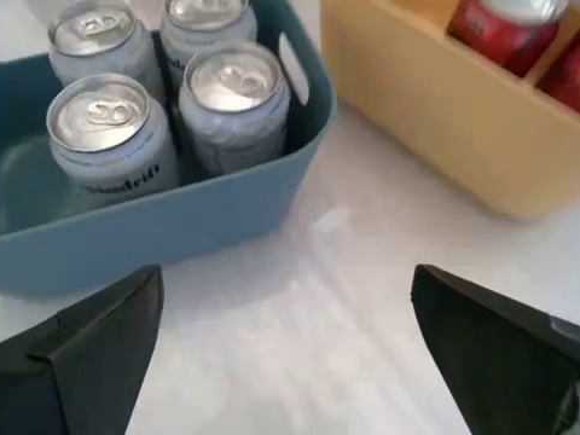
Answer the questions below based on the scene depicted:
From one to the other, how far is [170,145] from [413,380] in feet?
0.72

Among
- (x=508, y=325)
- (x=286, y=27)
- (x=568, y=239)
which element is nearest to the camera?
(x=508, y=325)

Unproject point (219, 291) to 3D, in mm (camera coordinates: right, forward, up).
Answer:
(-53, 291, -56)

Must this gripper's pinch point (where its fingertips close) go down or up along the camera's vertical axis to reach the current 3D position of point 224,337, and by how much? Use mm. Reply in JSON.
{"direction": "down", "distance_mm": 67}

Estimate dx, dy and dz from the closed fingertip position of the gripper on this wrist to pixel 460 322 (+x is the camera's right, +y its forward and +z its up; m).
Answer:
(0.037, -0.017, -0.006)

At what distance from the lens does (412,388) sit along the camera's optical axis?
27.0 centimetres

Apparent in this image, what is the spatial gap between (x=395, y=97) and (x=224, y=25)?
14.9 centimetres

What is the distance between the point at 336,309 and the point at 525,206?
161 mm

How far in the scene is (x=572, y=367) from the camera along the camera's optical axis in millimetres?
66

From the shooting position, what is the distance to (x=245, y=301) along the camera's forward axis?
0.948 ft

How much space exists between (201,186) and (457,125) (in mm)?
202

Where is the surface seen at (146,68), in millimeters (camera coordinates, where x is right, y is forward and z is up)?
(-88, 234, 92)

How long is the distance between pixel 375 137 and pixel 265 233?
14.5cm

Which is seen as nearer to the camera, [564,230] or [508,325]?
[508,325]

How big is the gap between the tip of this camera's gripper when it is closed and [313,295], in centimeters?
19.0

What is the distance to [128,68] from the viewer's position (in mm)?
221

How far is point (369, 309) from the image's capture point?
11.50 inches

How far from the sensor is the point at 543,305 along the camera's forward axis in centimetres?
30.2

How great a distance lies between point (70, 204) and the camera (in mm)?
303

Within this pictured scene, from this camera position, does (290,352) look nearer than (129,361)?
No

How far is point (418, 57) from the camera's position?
272 mm

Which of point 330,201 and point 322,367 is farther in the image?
point 330,201

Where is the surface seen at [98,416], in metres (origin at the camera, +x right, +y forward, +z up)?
(-0.035, 0.068, -0.036)

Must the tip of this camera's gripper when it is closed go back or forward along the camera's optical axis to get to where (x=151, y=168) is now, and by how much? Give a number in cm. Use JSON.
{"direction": "forward", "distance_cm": 8.8}

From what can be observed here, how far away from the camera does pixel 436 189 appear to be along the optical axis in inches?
13.50

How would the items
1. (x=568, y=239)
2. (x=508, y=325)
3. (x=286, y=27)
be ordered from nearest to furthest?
(x=508, y=325) < (x=286, y=27) < (x=568, y=239)

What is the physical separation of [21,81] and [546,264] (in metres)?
0.42
